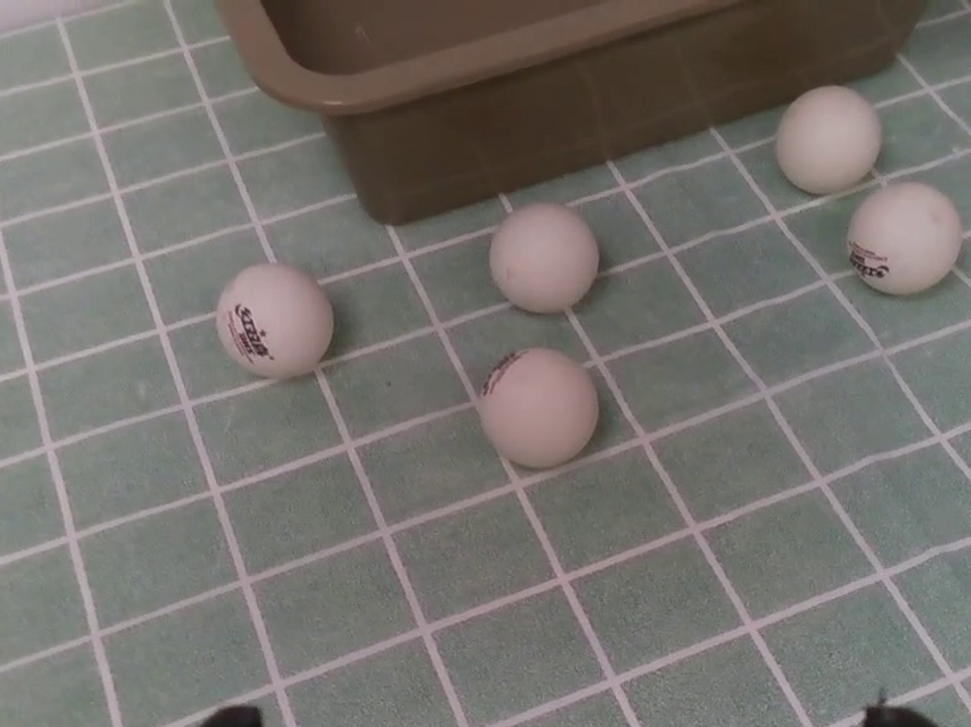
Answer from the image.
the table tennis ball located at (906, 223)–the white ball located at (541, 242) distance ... 0.130 m.
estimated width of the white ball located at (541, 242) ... 0.040 m.
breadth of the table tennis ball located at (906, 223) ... 0.039 m.
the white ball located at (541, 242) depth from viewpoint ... 0.423 m.
